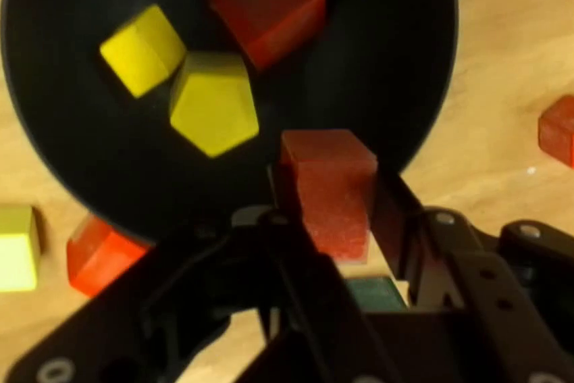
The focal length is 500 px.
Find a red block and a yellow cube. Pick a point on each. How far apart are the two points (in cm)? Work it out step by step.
Red block: at (267, 0), depth ≈ 21.5 cm
Yellow cube: at (144, 48), depth ≈ 22.5 cm
Difference across the image ≈ 5.9 cm
Depth difference = 22.5 − 21.5 = 1.0 cm
Straight-line distance = √(difference across the image² + depth difference²) = √(5.9² + 1.0²) = 6.0 cm
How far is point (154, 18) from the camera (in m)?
0.230
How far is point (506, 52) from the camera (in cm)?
26.8
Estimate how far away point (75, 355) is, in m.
0.081
